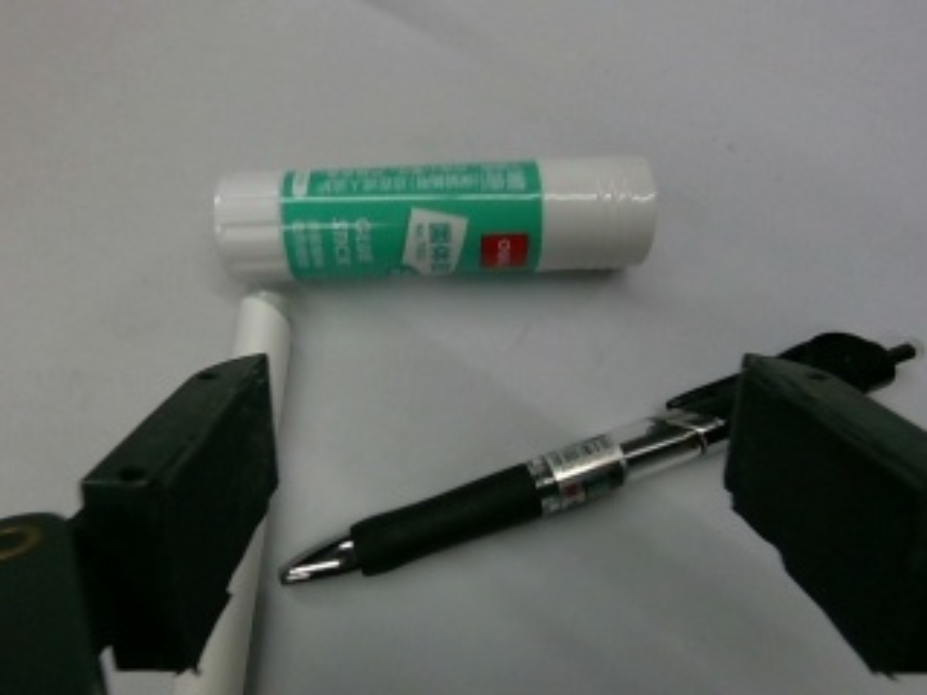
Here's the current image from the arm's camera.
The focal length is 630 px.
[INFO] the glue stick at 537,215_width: 2.4 cm
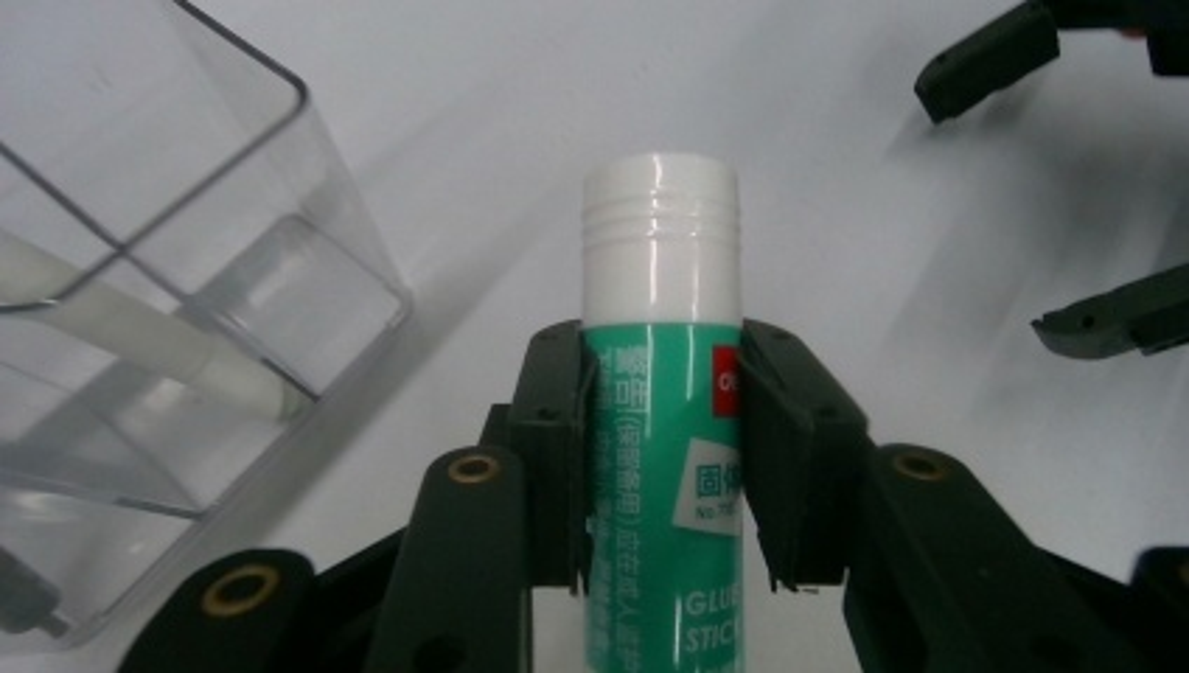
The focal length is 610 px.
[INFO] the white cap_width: 2.1 cm
